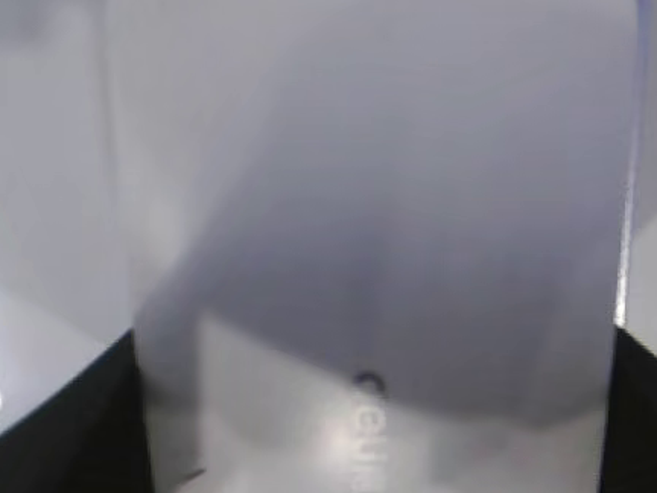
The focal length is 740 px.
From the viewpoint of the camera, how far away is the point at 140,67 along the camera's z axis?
90 millimetres

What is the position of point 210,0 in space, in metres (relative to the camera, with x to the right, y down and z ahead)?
(-0.014, -0.029, 0.087)

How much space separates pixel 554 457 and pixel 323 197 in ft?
0.16

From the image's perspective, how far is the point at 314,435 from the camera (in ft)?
0.34

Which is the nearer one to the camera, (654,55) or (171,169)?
(171,169)

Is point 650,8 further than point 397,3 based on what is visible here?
Yes

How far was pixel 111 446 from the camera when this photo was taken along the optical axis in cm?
9.3

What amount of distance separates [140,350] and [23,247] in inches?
1.98

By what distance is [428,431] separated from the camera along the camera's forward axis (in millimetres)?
101

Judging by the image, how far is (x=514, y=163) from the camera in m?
0.09

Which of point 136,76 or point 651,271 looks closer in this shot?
point 136,76

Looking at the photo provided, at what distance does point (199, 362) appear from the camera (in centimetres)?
10.1

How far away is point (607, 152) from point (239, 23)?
47 millimetres

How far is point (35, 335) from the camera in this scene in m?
0.15

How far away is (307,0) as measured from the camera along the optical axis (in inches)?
3.39

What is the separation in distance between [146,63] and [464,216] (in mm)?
43

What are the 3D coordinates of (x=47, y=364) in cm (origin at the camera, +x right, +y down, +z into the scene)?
(-5.4, 2.2, 15.0)

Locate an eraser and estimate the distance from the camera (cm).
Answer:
[374,168], 9.1 cm
